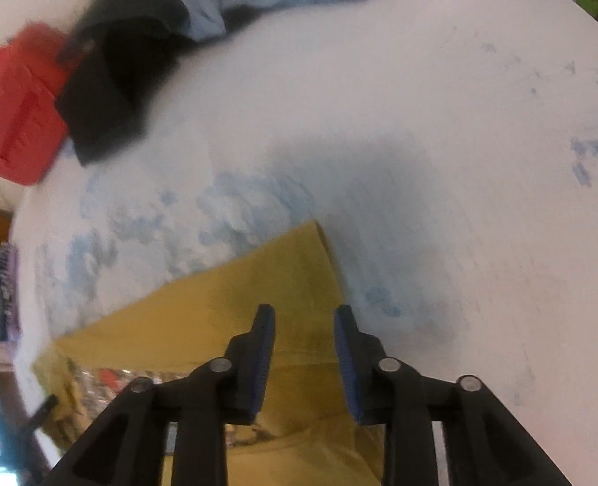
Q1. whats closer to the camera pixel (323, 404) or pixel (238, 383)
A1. Going with pixel (238, 383).

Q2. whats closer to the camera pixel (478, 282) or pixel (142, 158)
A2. Going with pixel (478, 282).

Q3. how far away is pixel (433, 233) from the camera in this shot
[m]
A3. I'd say 0.13 meters.

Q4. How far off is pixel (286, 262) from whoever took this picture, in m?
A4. About 0.14 meters from the camera.

